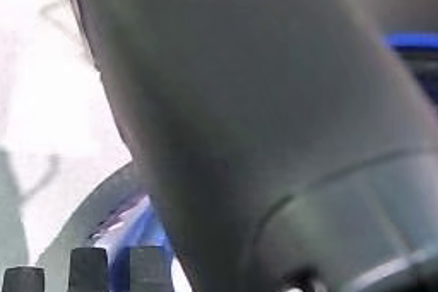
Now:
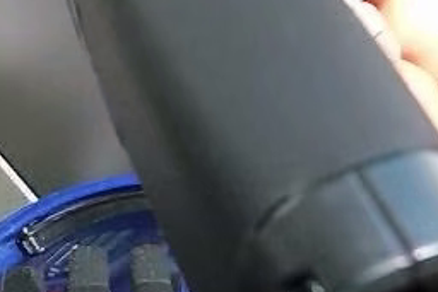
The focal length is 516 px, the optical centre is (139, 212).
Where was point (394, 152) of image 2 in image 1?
on the gripper
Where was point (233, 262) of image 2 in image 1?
on the gripper
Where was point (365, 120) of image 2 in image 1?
on the gripper
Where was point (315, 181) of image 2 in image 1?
on the gripper
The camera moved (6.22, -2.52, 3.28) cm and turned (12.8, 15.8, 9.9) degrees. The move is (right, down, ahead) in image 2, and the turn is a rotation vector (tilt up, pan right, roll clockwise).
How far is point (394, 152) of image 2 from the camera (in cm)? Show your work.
Same point in image 1: it moves with the camera, so can't triangulate
Estimated depth ≈ 5.5 cm
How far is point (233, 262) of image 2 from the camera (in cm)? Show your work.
Same point in image 1: it moves with the camera, so can't triangulate
Estimated depth ≈ 5.8 cm
